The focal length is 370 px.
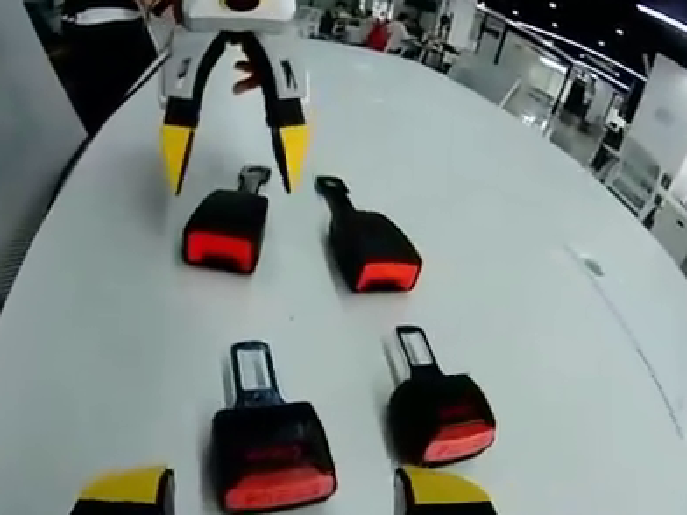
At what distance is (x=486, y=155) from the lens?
2.194 ft

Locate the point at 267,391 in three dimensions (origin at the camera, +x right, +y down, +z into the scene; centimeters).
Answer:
(-3.8, 6.8, 17.8)

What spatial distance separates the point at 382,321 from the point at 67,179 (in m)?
0.330

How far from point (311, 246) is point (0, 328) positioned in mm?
236

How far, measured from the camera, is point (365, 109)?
0.674 metres

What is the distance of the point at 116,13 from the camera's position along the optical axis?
94.4 centimetres

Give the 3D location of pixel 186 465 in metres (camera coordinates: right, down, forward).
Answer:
(-0.070, 0.095, 0.140)

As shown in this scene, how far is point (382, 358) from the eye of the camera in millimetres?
226

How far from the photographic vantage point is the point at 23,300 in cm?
17.6

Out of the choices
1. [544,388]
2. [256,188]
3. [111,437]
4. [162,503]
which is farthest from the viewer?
[256,188]

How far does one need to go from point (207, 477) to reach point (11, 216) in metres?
0.273

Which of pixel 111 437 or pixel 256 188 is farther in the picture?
pixel 256 188

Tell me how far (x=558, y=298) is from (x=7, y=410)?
1.558 feet

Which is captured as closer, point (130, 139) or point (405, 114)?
point (130, 139)

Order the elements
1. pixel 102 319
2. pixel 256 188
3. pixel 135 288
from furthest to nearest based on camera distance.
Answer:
pixel 256 188 → pixel 135 288 → pixel 102 319

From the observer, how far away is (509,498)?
169 millimetres

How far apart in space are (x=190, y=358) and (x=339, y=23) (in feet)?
15.749

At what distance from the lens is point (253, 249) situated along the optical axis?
0.238 m

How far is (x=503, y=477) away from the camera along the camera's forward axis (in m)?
0.180

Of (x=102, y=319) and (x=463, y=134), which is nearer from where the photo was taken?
(x=102, y=319)

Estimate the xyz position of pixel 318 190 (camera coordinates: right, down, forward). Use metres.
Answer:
(-0.024, -0.069, 0.374)

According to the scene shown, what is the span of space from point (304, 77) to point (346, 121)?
0.348 metres

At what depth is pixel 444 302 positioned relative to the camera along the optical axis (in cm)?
28.8
